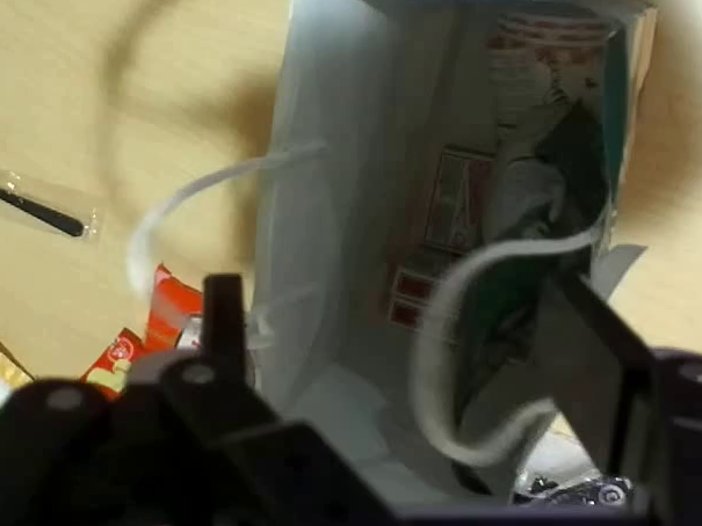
Need depth of the spot at (22,83) from the camera. Answer in centimeters. Just the number.
64.5

Along the viewing direction, how far away is the wrapped black spoon? Answer in centimeters. Just the number. If something is missing from the image, reply NOT_FOUND.
67.3

whats closer to the camera the spot at (337,483) or the spot at (101,187)
spot at (337,483)

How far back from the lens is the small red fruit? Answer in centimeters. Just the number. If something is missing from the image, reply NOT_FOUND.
NOT_FOUND

